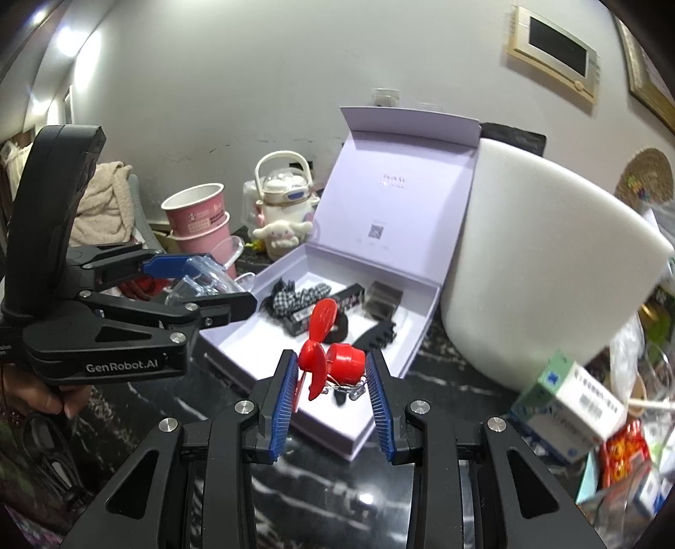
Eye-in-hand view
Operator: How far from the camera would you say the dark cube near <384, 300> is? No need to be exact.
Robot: 333 millimetres
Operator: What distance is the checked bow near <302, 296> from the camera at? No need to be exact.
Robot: 324 millimetres
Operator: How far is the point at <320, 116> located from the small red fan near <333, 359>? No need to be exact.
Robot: 593 millimetres
